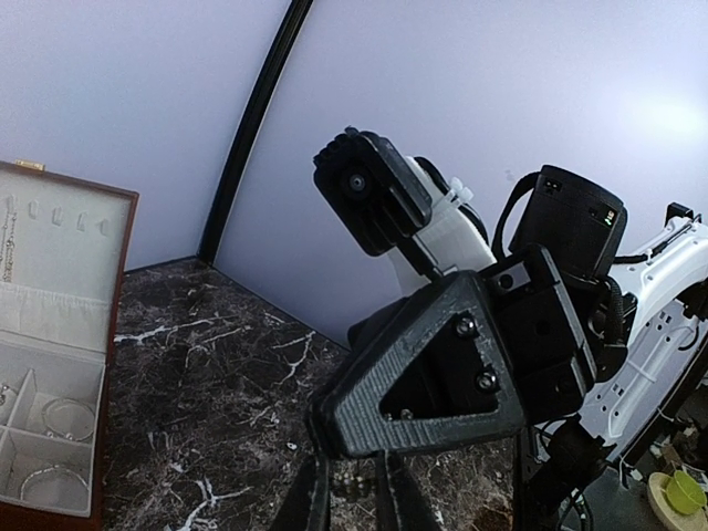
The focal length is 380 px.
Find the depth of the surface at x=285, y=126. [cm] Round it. Approximately 72 centimeters
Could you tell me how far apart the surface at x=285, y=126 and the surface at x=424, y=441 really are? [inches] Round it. Approximately 28 inches
